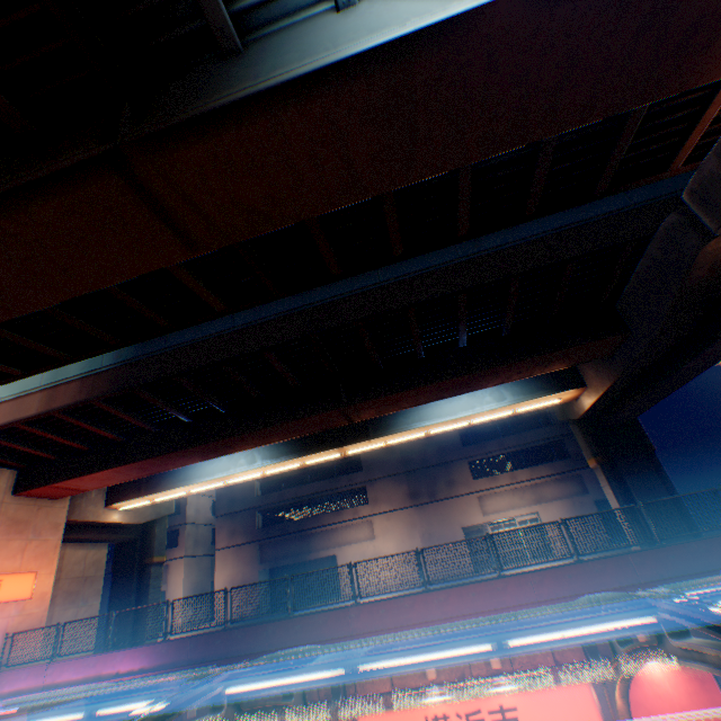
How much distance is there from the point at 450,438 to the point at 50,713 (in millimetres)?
30849

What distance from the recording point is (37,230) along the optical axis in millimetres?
5766

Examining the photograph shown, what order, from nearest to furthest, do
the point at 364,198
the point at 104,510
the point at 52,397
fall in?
the point at 364,198, the point at 52,397, the point at 104,510

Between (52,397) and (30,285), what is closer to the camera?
(30,285)

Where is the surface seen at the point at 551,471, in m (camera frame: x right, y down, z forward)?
(16.36, 9.51, 30.89)

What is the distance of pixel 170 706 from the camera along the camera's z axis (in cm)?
495

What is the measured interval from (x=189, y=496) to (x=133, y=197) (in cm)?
3903

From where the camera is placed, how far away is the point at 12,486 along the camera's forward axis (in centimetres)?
1680

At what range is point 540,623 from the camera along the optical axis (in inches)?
218

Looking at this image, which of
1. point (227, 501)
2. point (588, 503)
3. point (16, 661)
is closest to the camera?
point (16, 661)

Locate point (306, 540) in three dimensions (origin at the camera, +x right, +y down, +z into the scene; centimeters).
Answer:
(-496, 1667, 3344)

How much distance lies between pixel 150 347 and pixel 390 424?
1189cm

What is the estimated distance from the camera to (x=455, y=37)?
4547mm

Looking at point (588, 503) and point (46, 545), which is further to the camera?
point (588, 503)

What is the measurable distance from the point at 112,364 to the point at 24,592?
11.6 m

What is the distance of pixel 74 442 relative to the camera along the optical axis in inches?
631

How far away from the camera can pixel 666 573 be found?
10688mm

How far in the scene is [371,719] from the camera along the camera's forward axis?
10.6 meters

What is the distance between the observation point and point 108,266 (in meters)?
6.61

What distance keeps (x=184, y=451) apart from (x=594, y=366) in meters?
18.9

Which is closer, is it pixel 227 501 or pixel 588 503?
pixel 588 503

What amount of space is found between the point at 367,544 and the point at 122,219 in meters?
32.2

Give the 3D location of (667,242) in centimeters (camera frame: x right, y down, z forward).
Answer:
(893, -343, 1049)
